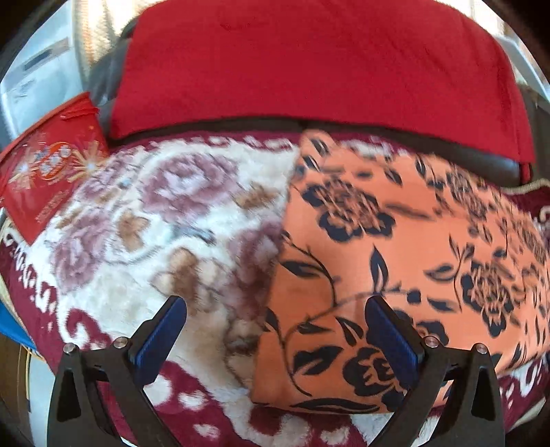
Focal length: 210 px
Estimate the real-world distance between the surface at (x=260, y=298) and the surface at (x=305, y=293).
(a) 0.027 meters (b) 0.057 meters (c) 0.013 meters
(b)
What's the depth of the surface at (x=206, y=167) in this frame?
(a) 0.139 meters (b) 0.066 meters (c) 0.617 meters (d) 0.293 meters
(d)
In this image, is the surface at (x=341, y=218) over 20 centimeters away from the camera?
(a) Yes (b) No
(b)
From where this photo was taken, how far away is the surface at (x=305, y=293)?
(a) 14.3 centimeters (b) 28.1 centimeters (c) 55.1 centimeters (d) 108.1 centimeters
(a)
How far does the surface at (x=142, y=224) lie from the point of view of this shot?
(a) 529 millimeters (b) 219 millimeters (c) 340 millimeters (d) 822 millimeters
(b)
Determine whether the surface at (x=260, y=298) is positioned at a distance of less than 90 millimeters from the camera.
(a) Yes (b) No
(b)
